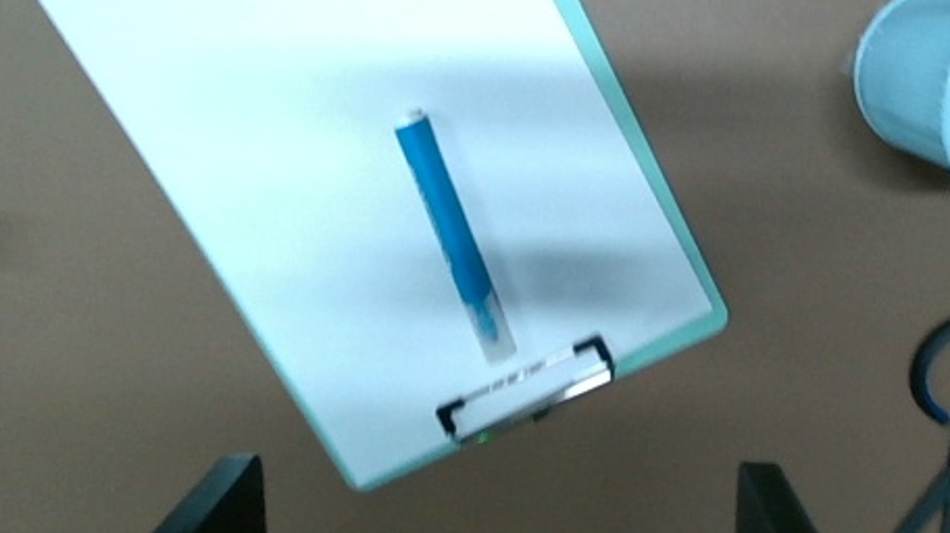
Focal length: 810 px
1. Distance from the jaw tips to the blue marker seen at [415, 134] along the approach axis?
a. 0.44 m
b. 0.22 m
b
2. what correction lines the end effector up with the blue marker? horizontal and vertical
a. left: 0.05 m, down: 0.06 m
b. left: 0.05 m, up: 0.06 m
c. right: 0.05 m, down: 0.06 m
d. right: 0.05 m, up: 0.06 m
b
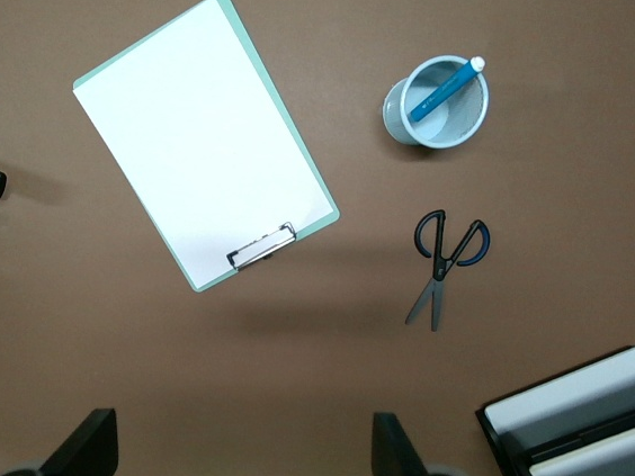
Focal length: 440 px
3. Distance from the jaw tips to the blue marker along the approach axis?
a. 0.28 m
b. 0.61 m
a
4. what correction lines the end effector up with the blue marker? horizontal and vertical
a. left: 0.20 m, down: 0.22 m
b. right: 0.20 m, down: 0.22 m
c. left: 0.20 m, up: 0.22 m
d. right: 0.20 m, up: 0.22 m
d
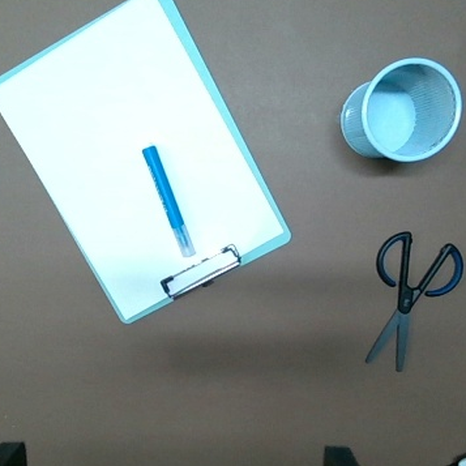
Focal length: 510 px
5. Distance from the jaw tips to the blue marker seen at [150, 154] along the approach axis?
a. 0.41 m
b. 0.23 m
a
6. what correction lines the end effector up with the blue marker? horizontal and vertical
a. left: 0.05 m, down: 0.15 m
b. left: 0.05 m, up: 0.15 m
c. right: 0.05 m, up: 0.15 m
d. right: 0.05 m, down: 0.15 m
b
